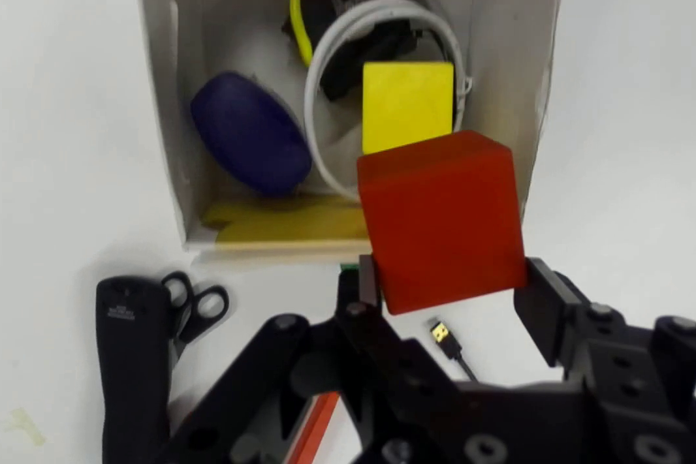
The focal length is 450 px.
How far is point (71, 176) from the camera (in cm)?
29.6
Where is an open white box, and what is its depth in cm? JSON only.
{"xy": [164, 124], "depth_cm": 20.7}
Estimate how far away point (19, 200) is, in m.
0.297
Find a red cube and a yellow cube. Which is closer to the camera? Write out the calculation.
Red cube: pixel (442, 222), depth ≈ 15.1 cm
Yellow cube: pixel (407, 102), depth ≈ 25.4 cm
Compare the depths: 15.1 < 25.4
Closer to the camera: red cube
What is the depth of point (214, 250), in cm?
22.8
